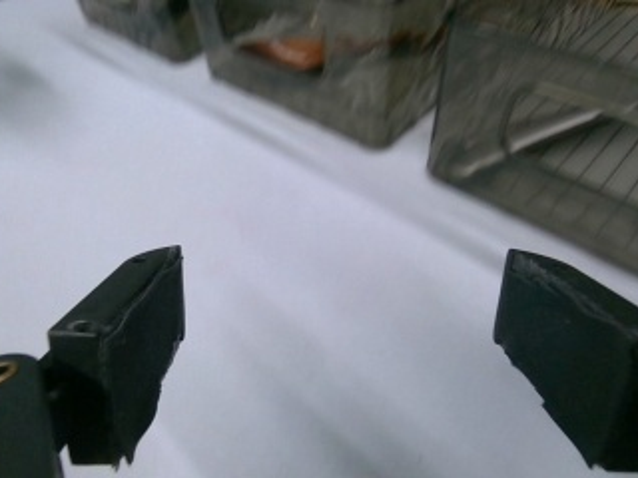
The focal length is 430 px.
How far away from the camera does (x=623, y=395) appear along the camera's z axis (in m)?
0.066

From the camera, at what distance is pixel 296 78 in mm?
238

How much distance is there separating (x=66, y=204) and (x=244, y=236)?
0.340ft

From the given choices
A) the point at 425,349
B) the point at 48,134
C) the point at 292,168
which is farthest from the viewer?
the point at 48,134

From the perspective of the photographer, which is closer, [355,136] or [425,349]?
[425,349]

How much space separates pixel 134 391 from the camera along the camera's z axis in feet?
0.229

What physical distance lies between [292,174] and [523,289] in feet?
0.503

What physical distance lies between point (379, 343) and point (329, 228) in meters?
0.061

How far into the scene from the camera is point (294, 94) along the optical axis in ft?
0.813

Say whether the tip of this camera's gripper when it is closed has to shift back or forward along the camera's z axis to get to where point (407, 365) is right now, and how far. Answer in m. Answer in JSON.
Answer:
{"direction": "forward", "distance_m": 0.041}

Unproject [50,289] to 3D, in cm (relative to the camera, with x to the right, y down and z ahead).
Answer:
(-12.0, 2.3, 18.6)

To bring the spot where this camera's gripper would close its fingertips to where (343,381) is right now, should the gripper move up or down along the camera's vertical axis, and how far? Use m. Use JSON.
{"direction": "down", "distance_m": 0.043}

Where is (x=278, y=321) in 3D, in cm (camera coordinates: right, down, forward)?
(-1.6, 3.2, 16.9)

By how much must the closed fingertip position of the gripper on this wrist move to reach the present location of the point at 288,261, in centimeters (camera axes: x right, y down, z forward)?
(-1.6, 0.3, 7.5)

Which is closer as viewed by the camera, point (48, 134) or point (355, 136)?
point (355, 136)

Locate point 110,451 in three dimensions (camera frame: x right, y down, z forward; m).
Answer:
(-0.032, 0.033, 0.065)

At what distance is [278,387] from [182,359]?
39 millimetres

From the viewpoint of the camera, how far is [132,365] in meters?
0.069

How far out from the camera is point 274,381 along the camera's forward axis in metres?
0.152

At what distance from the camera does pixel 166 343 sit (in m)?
0.084

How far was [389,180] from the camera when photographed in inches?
8.54

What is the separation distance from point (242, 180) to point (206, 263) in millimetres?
56

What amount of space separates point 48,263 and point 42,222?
0.105 ft

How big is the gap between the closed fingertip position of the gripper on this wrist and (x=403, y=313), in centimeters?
6.5

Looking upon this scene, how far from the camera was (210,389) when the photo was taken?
0.152 meters

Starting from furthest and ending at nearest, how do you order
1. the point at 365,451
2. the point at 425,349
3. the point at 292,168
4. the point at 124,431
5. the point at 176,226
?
the point at 292,168 > the point at 176,226 > the point at 425,349 > the point at 365,451 > the point at 124,431

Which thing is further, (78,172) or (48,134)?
(48,134)
